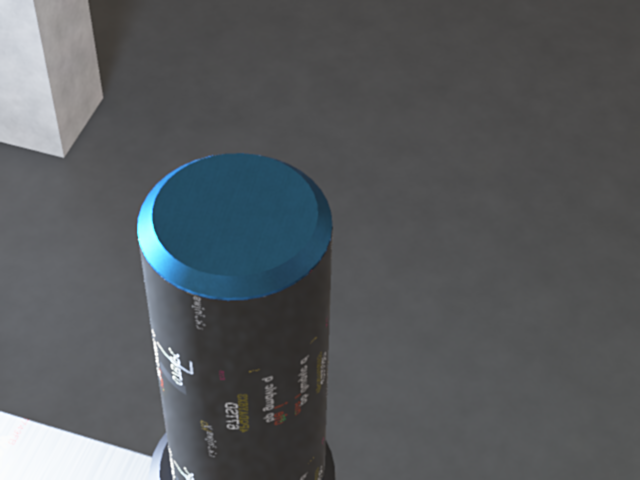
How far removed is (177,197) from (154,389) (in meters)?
1.361

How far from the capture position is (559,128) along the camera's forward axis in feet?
6.616

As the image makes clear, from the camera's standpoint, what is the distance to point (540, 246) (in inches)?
72.87

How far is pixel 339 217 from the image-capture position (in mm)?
1883

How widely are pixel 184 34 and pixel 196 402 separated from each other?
1.844 m

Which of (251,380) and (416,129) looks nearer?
(251,380)

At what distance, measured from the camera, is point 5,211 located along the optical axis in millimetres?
1881

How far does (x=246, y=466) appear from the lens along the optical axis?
1.274 feet

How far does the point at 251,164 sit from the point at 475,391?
1.367 metres

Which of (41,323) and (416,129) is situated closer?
(41,323)

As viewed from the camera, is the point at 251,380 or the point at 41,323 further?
the point at 41,323

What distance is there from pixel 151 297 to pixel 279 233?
42mm

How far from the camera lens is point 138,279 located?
5.901ft

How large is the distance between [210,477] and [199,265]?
0.098 meters

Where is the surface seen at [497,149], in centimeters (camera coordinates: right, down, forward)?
(28.0, -14.3, 198.3)

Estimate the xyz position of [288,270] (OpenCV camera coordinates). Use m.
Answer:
(-0.008, 0.008, 0.328)

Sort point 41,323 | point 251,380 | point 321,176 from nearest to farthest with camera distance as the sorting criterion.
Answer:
point 251,380 < point 41,323 < point 321,176

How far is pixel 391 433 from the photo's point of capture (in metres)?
1.635

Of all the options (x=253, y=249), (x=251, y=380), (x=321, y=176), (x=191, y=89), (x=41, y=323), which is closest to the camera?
(x=253, y=249)

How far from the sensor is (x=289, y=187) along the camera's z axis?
1.134 feet

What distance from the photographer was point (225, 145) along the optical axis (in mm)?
1980

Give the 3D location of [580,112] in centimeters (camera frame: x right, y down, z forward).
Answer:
(42.4, -20.7, 204.2)

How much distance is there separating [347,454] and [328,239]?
1.305 m
